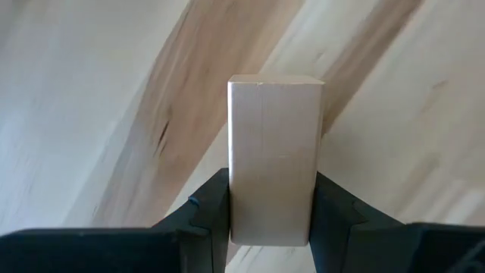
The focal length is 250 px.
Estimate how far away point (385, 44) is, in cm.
11.3
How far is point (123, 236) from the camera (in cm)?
3.4
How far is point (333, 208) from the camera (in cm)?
7.2
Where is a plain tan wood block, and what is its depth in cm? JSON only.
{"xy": [275, 103], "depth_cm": 7.6}
